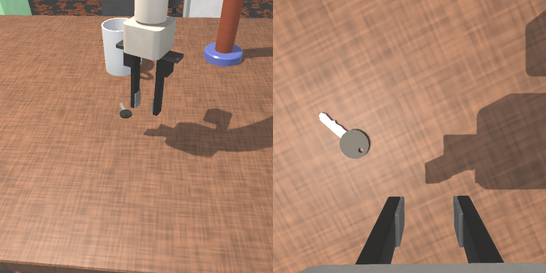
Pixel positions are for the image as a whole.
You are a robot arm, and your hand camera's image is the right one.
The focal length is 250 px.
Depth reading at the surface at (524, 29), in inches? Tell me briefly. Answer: Roughly 7.0 in.
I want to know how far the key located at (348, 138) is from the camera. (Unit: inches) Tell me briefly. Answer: About 7.7 in.
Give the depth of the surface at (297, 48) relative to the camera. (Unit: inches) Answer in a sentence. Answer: I'd say 7.6 in.
